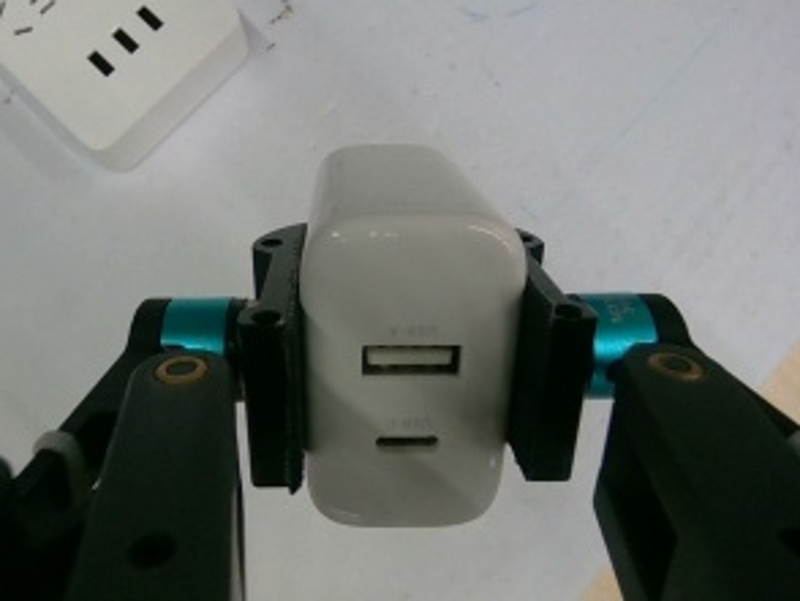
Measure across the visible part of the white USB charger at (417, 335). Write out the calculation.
Real size ≈ 3.1 cm
Edge pixels: (308, 335), (515, 335)
Size in the image = 515 - 308 = 207 px
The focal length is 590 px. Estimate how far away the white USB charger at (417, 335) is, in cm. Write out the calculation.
Distance = focal length * real size / size in the image = 590 * 3.1 / 207 = 8.8 cm
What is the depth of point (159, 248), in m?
0.263
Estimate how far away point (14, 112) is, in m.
0.269
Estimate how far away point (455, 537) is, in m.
0.250
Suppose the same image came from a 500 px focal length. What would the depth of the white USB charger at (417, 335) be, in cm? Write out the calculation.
Distance = focal length * real size / size in the image = 500 * 3.1 / 207 = 7.5 cm
